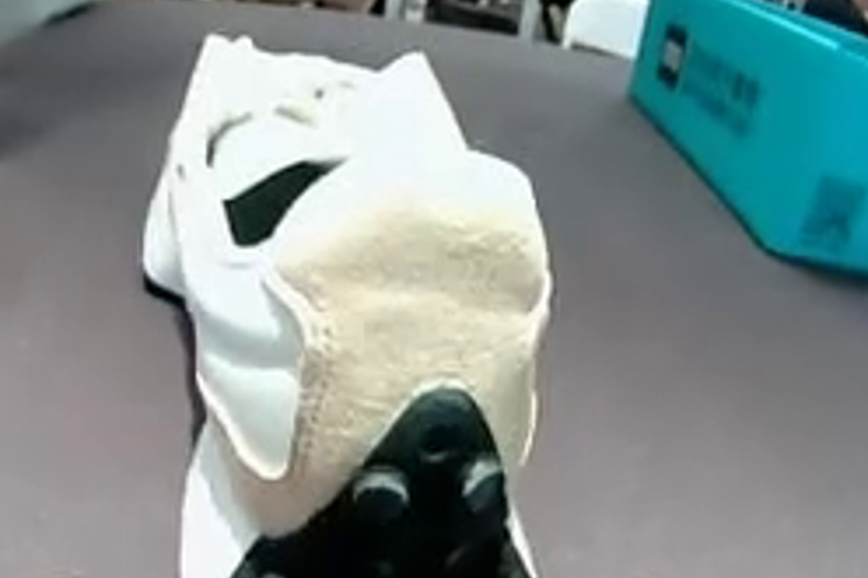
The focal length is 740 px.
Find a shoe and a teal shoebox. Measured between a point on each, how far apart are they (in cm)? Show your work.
Shoe: pixel (358, 260), depth ≈ 12.8 cm
Teal shoebox: pixel (855, 155), depth ≈ 37.5 cm
Offset in the image plane ≈ 32.6 cm
Depth offset = 37.5 − 12.8 = 24.7 cm
Total distance = √(offset in the image plane² + depth offset²) = √(32.6² + 24.7²) = 40.9 cm
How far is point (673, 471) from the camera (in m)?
0.246
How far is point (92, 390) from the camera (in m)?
0.246
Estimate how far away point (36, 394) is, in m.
0.241
